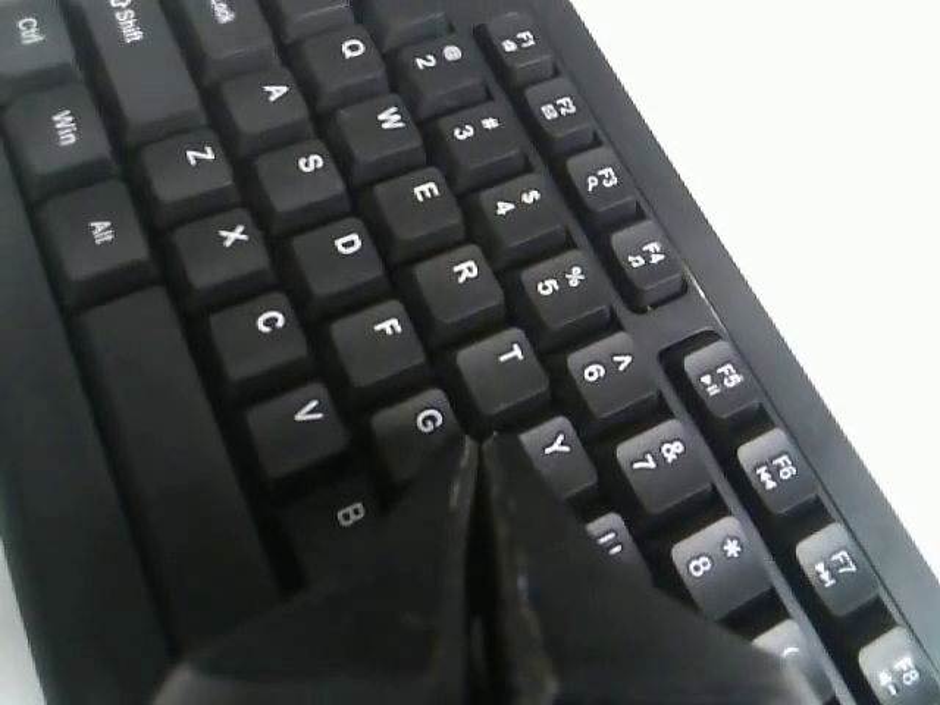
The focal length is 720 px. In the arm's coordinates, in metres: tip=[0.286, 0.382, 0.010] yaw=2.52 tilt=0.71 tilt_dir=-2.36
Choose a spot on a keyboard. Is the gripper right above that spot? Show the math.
Keyboard: at (317, 235)
Where the gripper would land: (475, 527)
Gap right in the image ≈ -0.031 m
Gap up in the image ≈ 0.053 m
Image right, in the arm's axes = (cos(yaw), sin(yaw)) = (cos(2.52), sin(2.52)) = (-0.813, 0.582)
Image up, in the arm's axes = (-sin(yaw), cos(yaw)) = (-0.582, -0.813)
Move = gap right * image right + gap up * image up = -0.031 * (-0.813, 0.582) + 0.053 * (-0.582, -0.813) = (-0.006, -0.061) m
Goal = tip + move = (0.286, 0.382) + (-0.006, -0.061) = (0.280, 0.321) m
Distance to move = sqrt((-0.006)^2 + (-0.061)^2) = 0.061 m
Lined up (within 0.02 m)? 0.061 >= 0.02, so no
